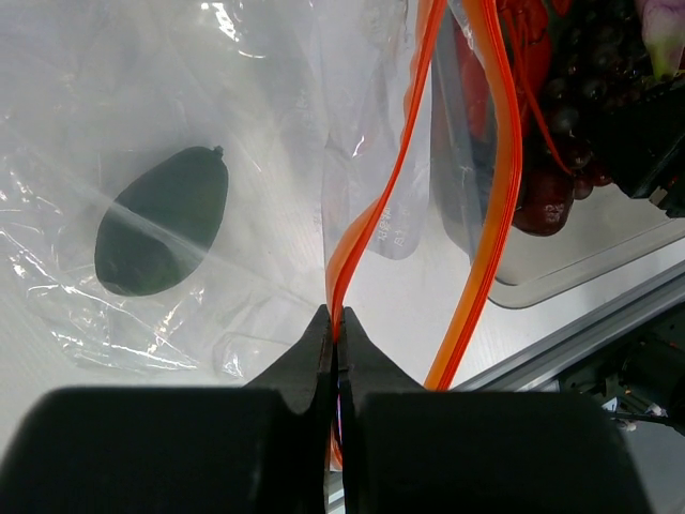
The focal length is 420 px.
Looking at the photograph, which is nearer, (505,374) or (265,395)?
(265,395)

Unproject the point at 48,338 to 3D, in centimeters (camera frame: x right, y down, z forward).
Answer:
(-19.7, 5.2, 27.5)

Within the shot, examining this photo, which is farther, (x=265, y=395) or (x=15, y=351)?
(x=15, y=351)

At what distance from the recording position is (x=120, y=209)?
0.26m

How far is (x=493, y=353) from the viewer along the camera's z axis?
409mm

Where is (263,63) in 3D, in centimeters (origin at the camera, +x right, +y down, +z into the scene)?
(-5.1, -12.6, 26.4)

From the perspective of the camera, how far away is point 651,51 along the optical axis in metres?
0.26

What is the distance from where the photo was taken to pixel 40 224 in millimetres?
253

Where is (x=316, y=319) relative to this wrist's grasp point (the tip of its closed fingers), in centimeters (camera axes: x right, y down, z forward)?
(-0.7, -0.1, -2.2)

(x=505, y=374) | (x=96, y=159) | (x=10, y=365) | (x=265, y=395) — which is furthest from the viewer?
(x=505, y=374)

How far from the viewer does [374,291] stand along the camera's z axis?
343mm

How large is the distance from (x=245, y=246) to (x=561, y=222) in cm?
23.0

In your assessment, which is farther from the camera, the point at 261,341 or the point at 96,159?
the point at 261,341

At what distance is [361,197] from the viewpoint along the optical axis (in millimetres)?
310

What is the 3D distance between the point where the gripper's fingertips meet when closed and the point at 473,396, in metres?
0.12

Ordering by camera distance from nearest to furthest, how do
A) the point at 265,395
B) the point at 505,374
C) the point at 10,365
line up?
the point at 265,395 < the point at 10,365 < the point at 505,374

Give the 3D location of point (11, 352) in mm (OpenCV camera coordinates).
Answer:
(-218, 60, 270)

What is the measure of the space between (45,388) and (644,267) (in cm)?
55.2

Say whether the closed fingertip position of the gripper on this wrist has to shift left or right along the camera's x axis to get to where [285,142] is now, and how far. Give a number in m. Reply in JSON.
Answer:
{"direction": "left", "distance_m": 0.038}

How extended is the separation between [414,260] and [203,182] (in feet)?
0.57

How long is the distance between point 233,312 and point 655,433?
567 millimetres

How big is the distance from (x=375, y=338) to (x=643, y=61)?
28.1 cm

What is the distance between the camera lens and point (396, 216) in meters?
0.32

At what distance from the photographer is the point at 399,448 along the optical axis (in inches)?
1.24

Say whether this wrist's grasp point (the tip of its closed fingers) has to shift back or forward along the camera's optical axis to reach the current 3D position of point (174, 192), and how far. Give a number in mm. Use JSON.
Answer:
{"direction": "forward", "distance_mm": 122}

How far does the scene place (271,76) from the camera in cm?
26.8

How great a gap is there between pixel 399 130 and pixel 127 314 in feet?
0.76
